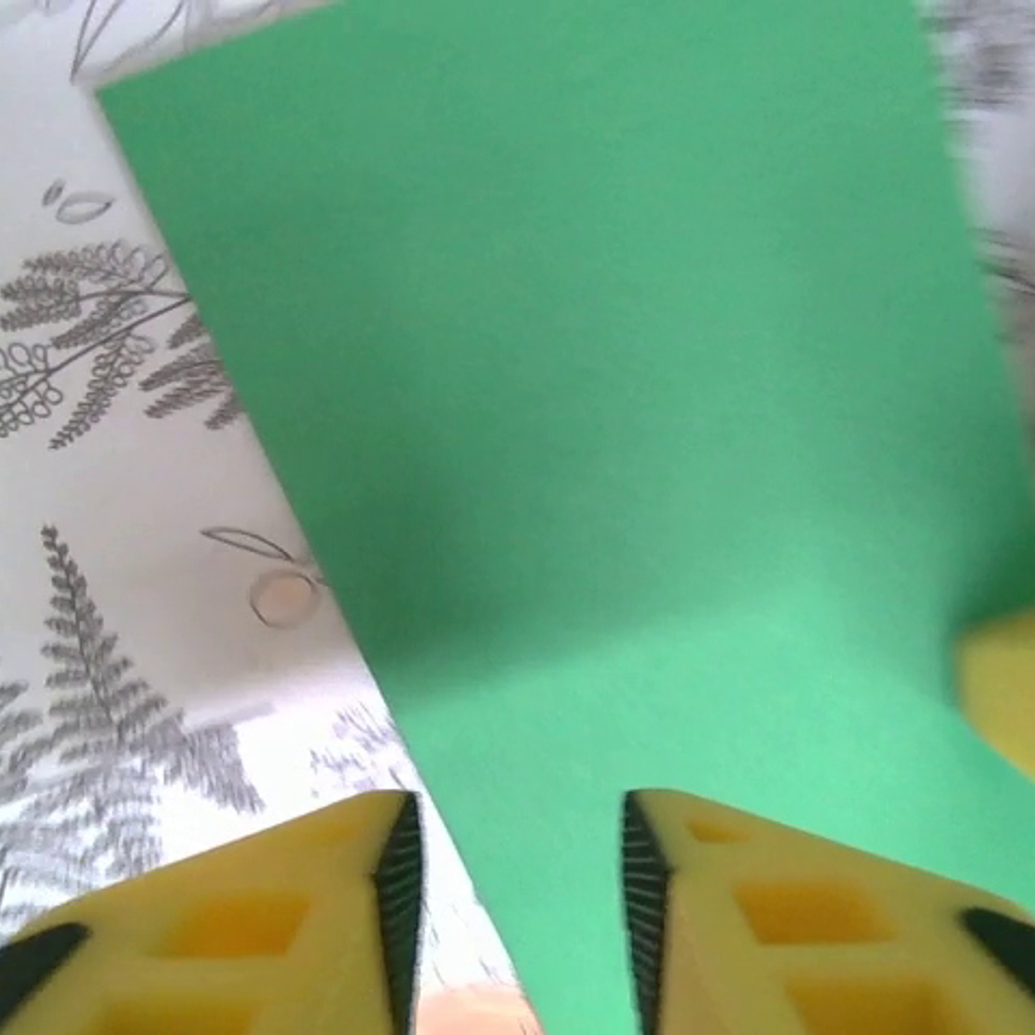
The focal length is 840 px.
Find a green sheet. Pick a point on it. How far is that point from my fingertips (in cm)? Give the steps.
Where the fingertips would meet: pixel (523, 826), depth ≈ 9.4 cm
Green sheet: pixel (589, 296), depth ≈ 11.3 cm
Ahead = object depth - fingertip depth = 11.3 - 9.4 = 1.9 cm
Right of the fingertips ≈ 0.9 cm
Down from the fingertips ≈ -6.4 cm
Distance = √(ahead² + right² + down²) = √(1.9² + 0.9² + (-6.4)²) = 6.7 cm
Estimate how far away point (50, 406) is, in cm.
10.3
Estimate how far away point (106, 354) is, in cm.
10.3
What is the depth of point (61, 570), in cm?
10.8
